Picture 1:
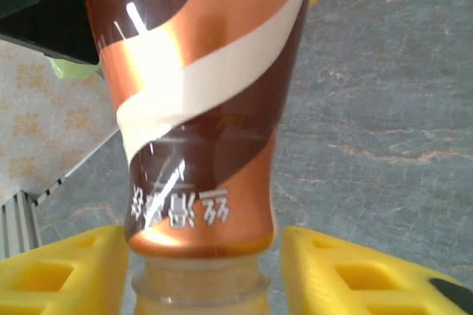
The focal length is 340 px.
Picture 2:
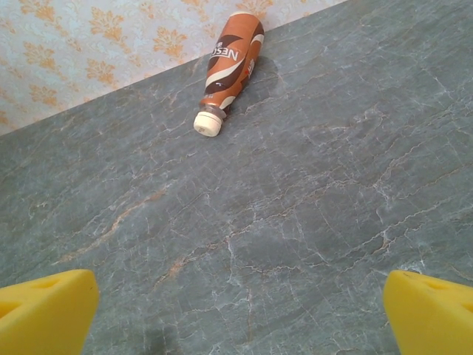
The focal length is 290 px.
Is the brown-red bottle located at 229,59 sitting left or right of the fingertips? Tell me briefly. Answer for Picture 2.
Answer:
I'd say left.
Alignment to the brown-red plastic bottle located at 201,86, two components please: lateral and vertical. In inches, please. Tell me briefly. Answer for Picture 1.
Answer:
0.0in left and 1.9in up, roughly.
